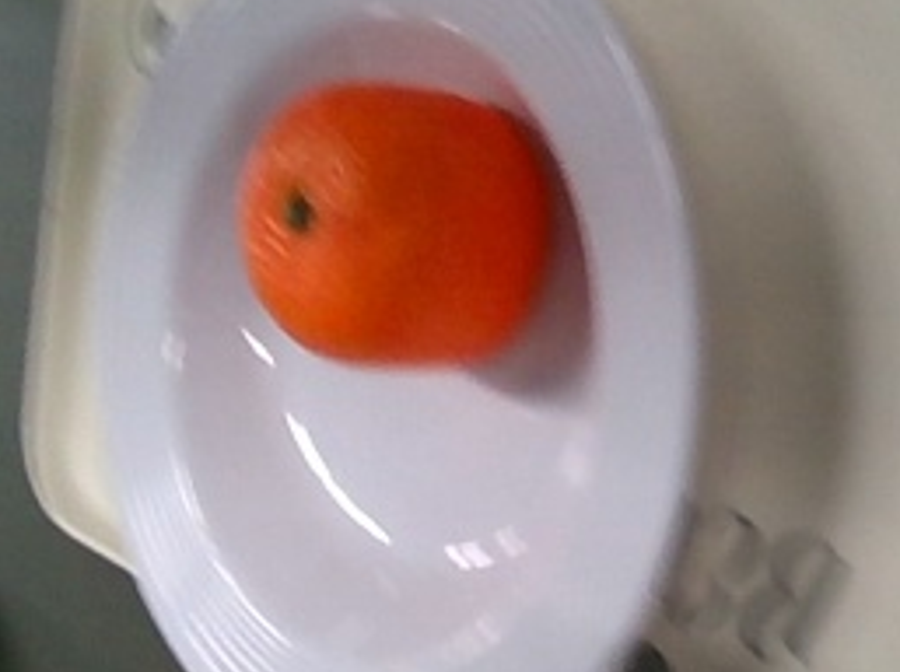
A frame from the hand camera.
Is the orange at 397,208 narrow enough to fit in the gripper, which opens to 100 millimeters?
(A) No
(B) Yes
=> B
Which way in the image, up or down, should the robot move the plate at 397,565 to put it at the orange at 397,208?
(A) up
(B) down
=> A
